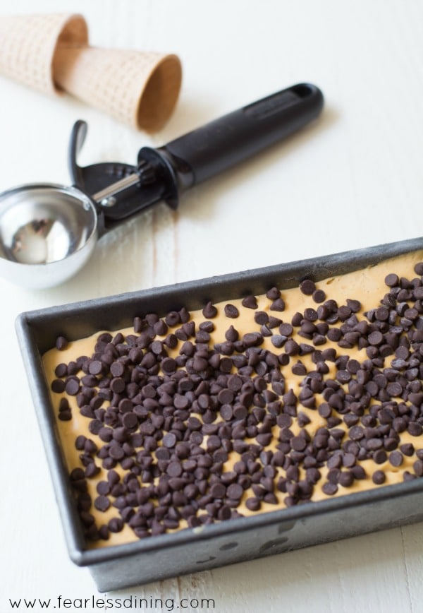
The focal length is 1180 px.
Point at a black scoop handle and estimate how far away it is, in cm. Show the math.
Position in the image: (196, 151)
Opposite edges: (86, 191), (321, 102)
Size in pixels = √((321 - 86)² + (191 - 102)²) = 251 px
Real size ≈ 14.3 cm
Distance = focal length × real size / size in pixels = 1180 × 14.3 / 251 = 67.2 cm
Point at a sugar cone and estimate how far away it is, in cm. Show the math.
Position in the image: (121, 82)
Opposite edges: (53, 63), (176, 98)
Size in pixels = √((176 - 53)² + (98 - 63)²) = 128 px
Real size ≈ 7.6 cm
Distance = focal length × real size / size in pixels = 1180 × 7.6 / 128 = 70.1 cm
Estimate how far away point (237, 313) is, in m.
0.586
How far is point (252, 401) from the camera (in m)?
0.562
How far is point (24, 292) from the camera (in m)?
0.646
